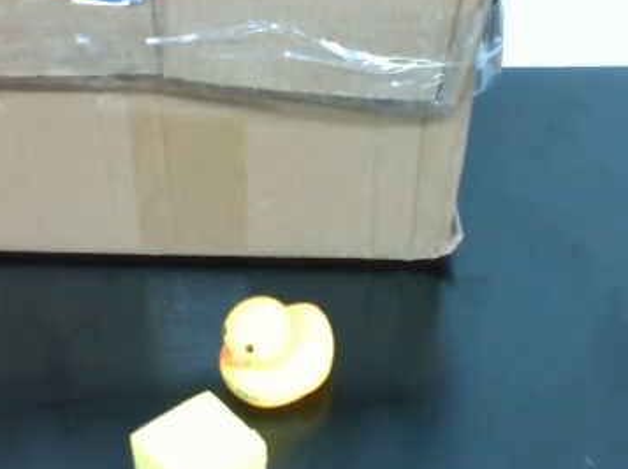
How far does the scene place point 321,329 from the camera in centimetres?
45.2

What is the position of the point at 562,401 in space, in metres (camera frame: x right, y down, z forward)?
(0.107, 0.072, 0.456)

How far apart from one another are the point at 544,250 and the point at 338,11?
0.592 feet

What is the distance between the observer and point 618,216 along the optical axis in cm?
56.2

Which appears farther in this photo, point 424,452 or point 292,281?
point 292,281

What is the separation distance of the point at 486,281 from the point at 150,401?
17.5cm

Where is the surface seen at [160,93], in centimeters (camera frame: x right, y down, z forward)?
(-6.5, -5.9, 45.8)

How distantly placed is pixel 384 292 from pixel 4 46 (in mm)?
201

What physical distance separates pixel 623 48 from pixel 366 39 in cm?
32.3

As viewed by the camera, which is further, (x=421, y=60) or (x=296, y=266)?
(x=296, y=266)

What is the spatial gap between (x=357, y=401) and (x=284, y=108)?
0.427ft

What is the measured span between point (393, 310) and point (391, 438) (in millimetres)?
81

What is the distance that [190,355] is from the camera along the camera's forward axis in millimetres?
475

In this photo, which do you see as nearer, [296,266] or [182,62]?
[182,62]

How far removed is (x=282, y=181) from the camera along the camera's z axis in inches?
19.33

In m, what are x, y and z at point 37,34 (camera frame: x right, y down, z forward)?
(-0.111, -0.080, 0.439)

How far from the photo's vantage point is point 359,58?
1.452 ft

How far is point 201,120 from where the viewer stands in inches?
18.41

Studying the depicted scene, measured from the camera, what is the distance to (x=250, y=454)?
1.263 ft

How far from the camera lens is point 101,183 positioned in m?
0.493

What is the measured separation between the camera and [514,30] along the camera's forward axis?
689 millimetres
